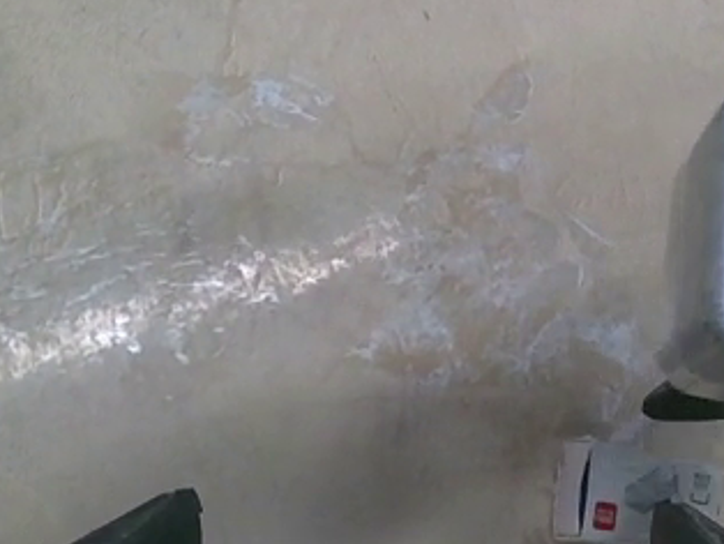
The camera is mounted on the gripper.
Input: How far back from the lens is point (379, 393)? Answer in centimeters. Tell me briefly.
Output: Measured from the camera, point (379, 393) is 26.0 centimeters away.
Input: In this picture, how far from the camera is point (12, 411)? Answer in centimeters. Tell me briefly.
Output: The estimated depth of point (12, 411) from the camera is 22.3 centimeters.
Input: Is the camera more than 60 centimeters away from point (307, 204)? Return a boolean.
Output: False
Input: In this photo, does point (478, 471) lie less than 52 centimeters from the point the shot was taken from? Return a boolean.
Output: True
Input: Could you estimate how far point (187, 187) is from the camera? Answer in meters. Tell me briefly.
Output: In camera coordinates, point (187, 187) has a depth of 0.252 meters.
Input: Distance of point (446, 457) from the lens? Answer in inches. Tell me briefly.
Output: Point (446, 457) has a depth from the camera of 10.4 inches.
